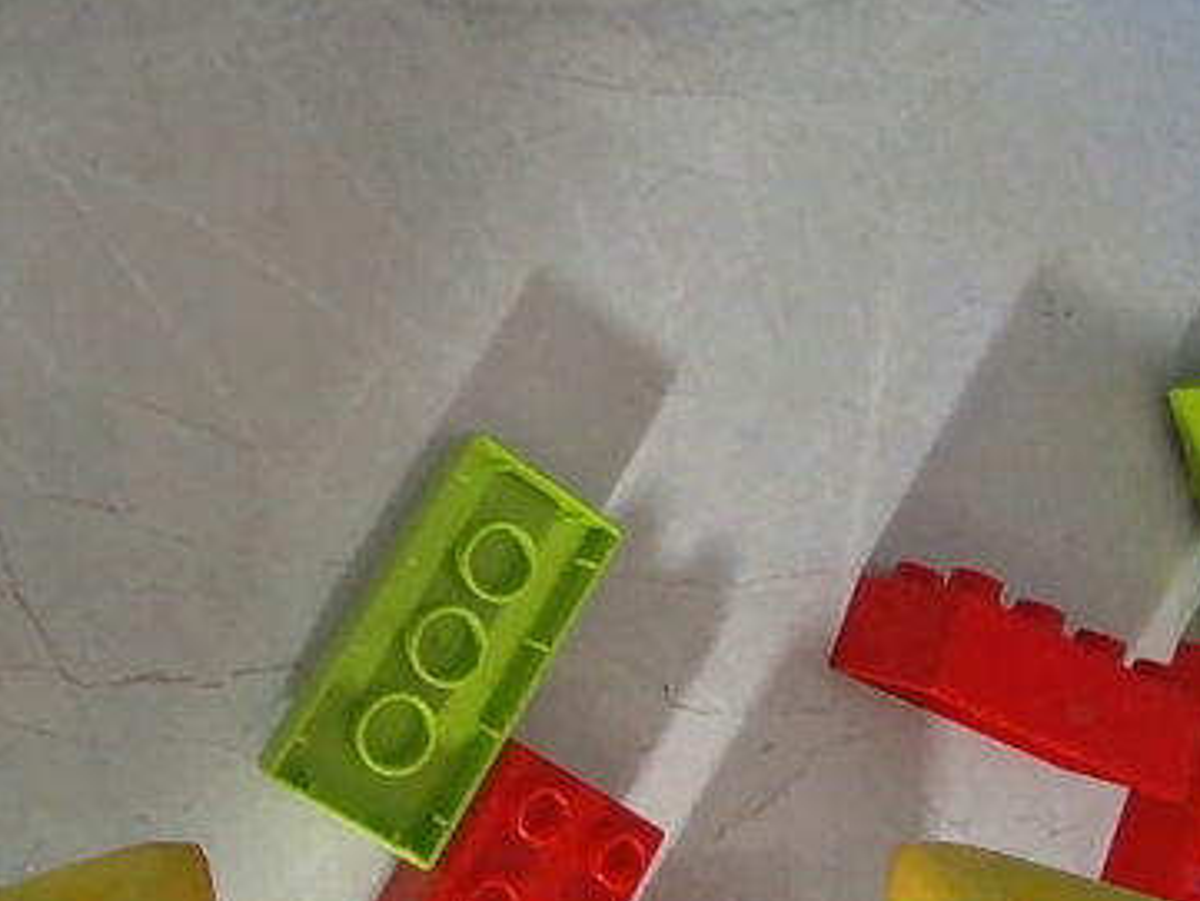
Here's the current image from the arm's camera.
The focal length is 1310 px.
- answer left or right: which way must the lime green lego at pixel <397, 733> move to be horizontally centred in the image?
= right
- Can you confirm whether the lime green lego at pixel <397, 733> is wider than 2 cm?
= Yes
